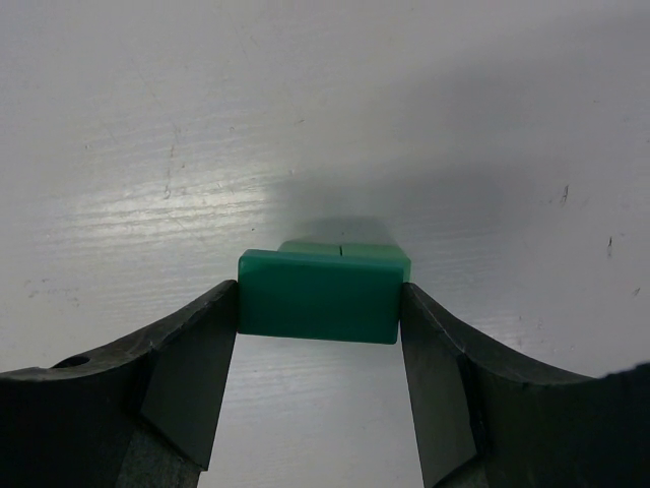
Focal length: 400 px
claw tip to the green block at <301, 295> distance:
0.7 cm.
